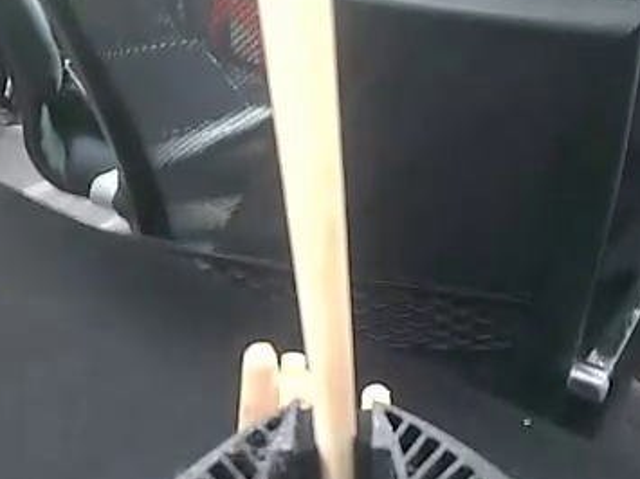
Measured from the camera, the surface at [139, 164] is 595 millimeters away.
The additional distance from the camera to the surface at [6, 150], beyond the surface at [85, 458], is 1426 millimeters.
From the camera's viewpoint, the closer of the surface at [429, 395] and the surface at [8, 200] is the surface at [429, 395].
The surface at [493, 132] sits 449 millimeters from the camera.
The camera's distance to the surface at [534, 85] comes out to 416 millimeters.
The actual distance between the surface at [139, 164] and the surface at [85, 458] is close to 277 millimeters.
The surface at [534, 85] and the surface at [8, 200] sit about 318 millimeters from each other.
